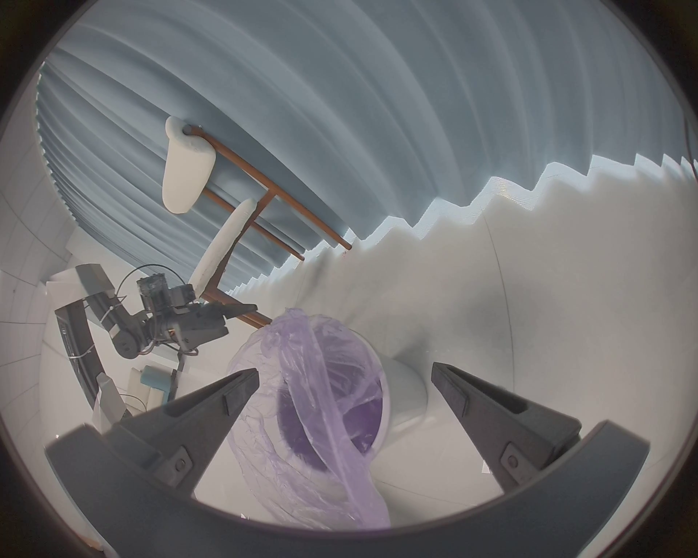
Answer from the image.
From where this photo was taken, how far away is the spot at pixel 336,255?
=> 0.830 meters
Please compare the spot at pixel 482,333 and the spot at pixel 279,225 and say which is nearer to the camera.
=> The spot at pixel 482,333
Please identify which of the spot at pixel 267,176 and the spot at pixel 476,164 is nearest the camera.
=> The spot at pixel 476,164
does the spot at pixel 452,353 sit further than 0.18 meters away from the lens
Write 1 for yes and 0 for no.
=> 1
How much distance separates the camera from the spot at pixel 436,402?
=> 0.335 meters
